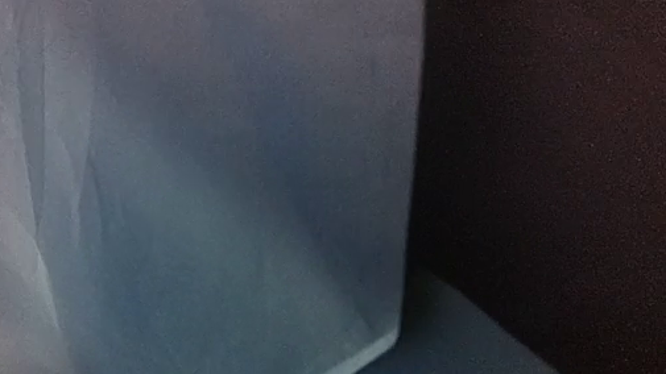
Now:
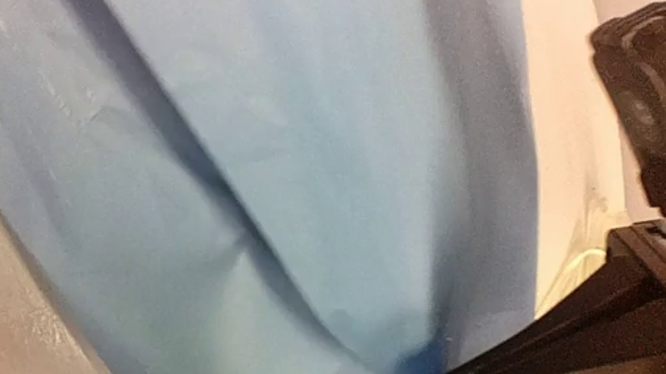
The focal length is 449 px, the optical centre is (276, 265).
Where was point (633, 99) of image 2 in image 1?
moved
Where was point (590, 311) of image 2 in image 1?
moved
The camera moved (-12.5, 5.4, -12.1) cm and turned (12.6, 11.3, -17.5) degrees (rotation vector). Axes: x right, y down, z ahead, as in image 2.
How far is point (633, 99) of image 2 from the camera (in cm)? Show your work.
Match in image 1: it moved, so can't triangulate
Depth by eye ≈ 8.6 cm
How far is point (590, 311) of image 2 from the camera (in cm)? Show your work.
Match in image 1: it moved, so can't triangulate
Depth by eye ≈ 11.3 cm
